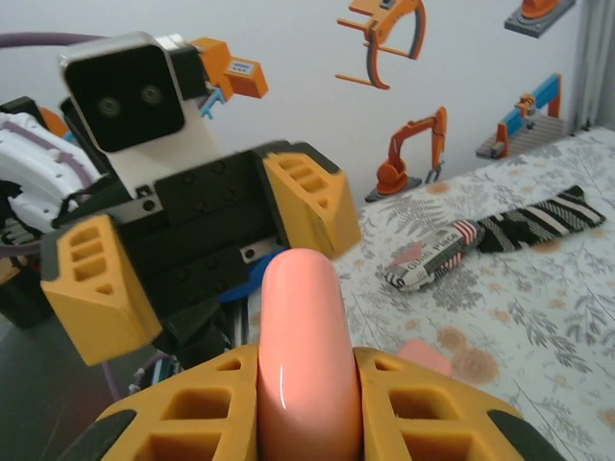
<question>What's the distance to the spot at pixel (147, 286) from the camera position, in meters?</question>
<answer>The spot at pixel (147, 286) sits about 0.188 meters away.</answer>
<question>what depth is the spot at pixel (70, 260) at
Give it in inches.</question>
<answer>Somewhere near 5.5 inches.</answer>
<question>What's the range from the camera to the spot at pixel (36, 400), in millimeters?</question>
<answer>It's roughly 555 millimeters from the lens.</answer>
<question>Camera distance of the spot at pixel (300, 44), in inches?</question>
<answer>Somewhere near 24.3 inches.</answer>
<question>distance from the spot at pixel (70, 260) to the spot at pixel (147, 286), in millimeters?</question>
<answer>Roughly 52 millimeters.</answer>
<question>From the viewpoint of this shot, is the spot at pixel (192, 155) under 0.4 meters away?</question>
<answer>yes</answer>
